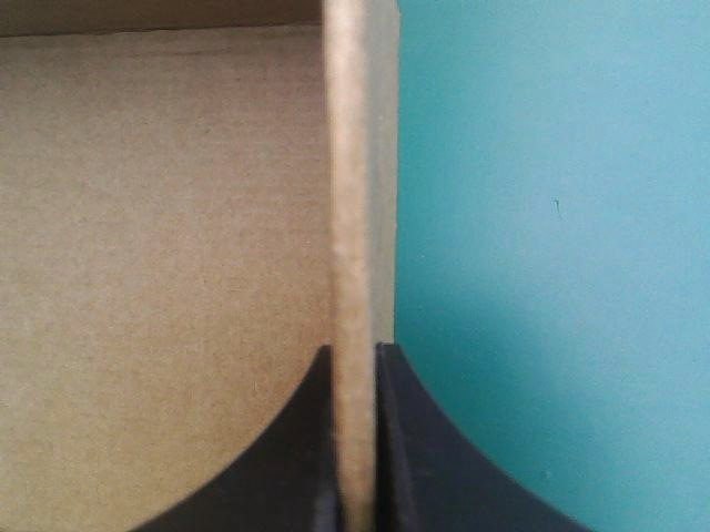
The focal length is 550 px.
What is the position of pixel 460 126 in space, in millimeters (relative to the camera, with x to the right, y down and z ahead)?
(79, -84, 407)

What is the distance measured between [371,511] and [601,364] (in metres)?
0.289

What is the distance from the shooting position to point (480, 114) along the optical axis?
1.323 feet

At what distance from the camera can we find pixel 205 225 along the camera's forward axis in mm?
166

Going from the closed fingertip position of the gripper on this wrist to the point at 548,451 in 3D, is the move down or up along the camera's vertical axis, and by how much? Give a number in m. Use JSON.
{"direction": "down", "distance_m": 0.095}

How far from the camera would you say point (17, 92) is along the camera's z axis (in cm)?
16.8

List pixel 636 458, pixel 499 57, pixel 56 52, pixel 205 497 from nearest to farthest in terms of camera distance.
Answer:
pixel 205 497, pixel 56 52, pixel 636 458, pixel 499 57

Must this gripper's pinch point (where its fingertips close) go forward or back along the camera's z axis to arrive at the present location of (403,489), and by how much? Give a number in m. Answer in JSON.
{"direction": "back", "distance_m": 0.053}

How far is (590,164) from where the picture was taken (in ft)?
1.206

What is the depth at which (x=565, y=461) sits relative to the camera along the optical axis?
0.328 meters

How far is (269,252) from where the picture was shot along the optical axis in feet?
0.542

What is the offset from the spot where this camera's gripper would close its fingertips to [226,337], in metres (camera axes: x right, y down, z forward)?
(-0.041, -0.002, 0.047)

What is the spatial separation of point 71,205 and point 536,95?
32.4cm

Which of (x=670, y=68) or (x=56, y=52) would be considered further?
(x=670, y=68)

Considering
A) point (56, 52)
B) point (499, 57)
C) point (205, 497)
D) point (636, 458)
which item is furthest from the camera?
point (499, 57)

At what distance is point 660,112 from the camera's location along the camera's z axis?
360mm

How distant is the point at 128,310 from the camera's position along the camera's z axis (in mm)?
172

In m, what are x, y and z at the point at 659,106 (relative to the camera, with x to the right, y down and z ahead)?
(0.200, -0.087, 0.362)

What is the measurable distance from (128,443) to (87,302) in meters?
0.047

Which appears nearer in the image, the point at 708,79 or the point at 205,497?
the point at 205,497

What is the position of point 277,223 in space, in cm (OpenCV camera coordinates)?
(-2.3, -0.5, 16.4)

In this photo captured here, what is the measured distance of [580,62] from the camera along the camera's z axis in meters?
0.387

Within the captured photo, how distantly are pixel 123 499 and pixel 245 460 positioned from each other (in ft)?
0.435

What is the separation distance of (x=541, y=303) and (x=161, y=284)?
26.1cm

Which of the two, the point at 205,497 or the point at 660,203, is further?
the point at 660,203

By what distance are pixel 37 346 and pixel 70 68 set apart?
88 mm

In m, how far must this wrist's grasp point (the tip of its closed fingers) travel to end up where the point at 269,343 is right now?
0.054
